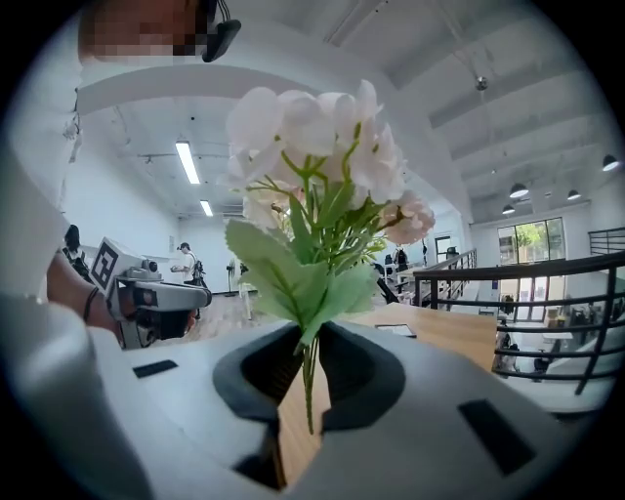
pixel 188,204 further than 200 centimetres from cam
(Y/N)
Y

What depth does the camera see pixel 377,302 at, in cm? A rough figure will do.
I'd estimate 340 centimetres.

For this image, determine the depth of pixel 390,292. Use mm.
It's roughly 1798 millimetres from the lens.

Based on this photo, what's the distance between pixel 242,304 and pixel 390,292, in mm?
Somewhere around 3747 millimetres.

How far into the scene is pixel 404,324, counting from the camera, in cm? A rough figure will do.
70 centimetres.

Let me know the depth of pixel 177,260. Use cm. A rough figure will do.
Approximately 405 centimetres.

